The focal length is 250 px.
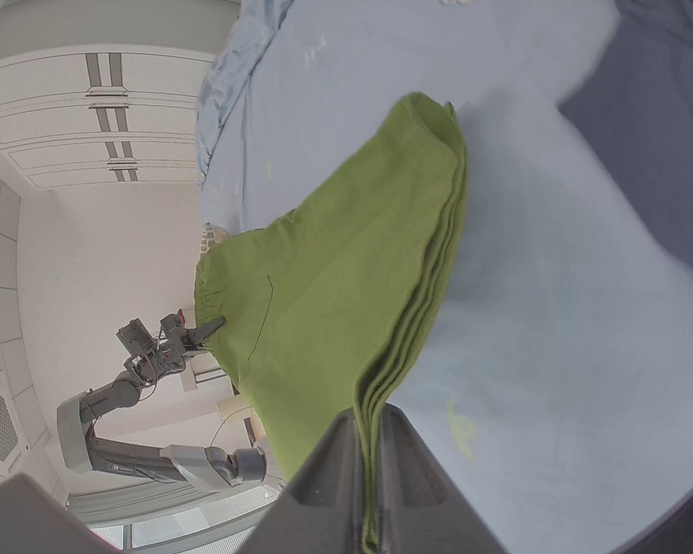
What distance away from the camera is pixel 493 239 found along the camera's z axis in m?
0.138

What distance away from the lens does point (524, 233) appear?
12.2cm

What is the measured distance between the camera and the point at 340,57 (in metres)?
0.237

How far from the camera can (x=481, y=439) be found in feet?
0.486

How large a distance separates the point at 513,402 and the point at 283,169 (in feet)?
1.291

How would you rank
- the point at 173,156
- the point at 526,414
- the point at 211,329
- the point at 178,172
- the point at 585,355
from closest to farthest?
the point at 585,355 < the point at 526,414 < the point at 211,329 < the point at 173,156 < the point at 178,172

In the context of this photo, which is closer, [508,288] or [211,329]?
[508,288]

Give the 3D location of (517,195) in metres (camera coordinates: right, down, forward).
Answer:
(0.098, -0.048, 0.123)

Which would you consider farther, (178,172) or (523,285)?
(178,172)

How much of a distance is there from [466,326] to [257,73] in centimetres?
65.7

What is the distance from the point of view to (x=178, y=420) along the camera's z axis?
293.5 cm

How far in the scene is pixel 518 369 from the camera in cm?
12.9

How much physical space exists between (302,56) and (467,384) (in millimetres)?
464

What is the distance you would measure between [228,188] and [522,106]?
2.427 feet

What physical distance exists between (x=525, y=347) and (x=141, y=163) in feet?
8.199

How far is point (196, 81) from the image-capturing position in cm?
100.5

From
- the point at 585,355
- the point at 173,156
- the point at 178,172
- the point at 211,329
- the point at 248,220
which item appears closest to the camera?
the point at 585,355

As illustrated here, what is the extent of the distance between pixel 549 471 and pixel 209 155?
125.0 cm

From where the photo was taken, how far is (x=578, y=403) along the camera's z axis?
9.8cm

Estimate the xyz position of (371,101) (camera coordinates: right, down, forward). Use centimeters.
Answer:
(2.1, -16.5, 20.7)

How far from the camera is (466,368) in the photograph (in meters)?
0.158

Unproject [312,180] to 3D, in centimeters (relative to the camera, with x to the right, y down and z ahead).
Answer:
(-4.2, -11.9, 29.8)

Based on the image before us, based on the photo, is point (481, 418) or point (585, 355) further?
point (481, 418)
